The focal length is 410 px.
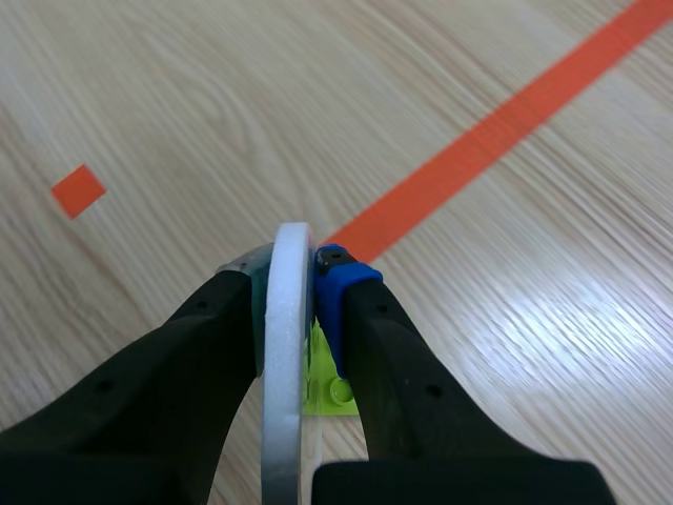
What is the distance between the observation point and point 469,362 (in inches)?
6.40

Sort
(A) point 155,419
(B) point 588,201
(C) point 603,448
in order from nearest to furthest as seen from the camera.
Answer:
(A) point 155,419
(C) point 603,448
(B) point 588,201

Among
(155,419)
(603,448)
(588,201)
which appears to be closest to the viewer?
(155,419)

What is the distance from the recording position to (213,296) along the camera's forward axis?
3.60 inches

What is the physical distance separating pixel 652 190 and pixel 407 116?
11.6cm

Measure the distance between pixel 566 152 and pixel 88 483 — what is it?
0.210 metres

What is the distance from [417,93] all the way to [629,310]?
135 mm

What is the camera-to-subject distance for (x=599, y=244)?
0.176 meters

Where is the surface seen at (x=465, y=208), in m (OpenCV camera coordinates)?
(0.054, -0.019, 0.182)

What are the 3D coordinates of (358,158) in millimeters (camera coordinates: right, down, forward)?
(7, -43, 190)

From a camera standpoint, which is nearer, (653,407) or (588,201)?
(653,407)

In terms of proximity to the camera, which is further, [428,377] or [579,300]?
[579,300]

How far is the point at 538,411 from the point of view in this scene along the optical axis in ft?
0.513

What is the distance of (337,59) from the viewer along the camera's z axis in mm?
208

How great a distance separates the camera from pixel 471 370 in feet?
0.530

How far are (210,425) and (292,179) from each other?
0.123m

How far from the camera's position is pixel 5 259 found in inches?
7.00

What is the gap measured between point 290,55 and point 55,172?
12.7cm

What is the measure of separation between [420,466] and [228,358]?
0.185ft

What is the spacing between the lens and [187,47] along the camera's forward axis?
212mm

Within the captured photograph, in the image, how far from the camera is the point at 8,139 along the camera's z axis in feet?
0.644

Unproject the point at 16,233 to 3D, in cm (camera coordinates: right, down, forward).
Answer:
(-14.6, -0.8, 18.1)

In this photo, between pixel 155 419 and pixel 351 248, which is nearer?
pixel 155 419
